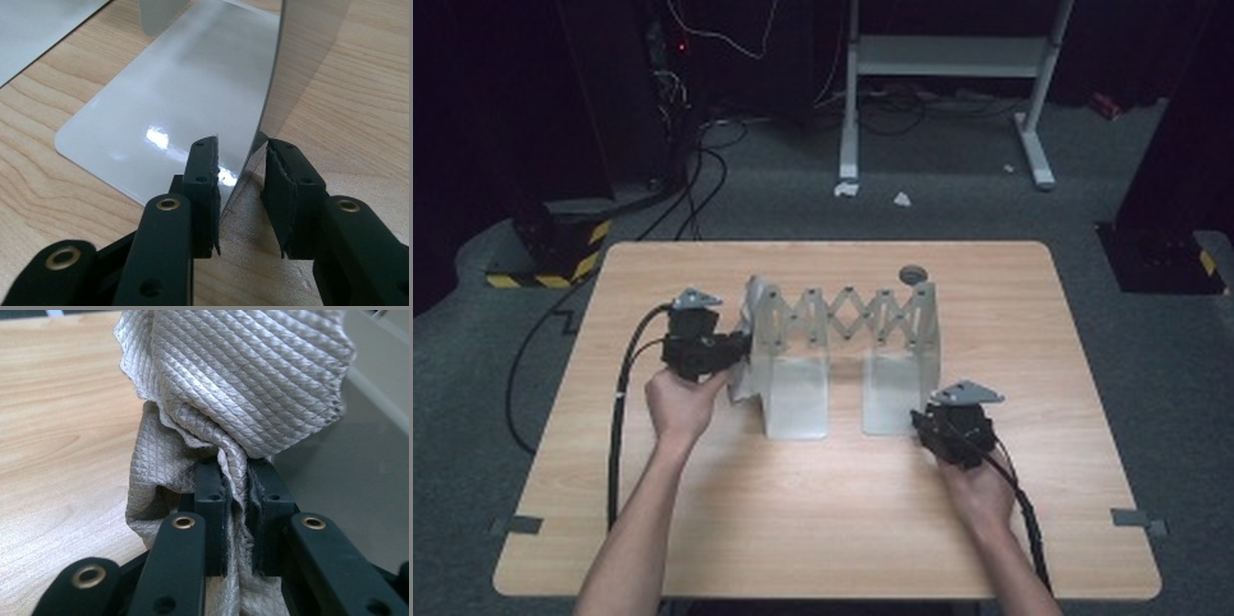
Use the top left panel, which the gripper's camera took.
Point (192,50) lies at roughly 155 mm from the camera.
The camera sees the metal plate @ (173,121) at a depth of 130 mm.
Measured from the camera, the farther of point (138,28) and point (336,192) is point (138,28).
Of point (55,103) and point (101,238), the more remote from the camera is point (55,103).
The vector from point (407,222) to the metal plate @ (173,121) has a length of 104 mm.
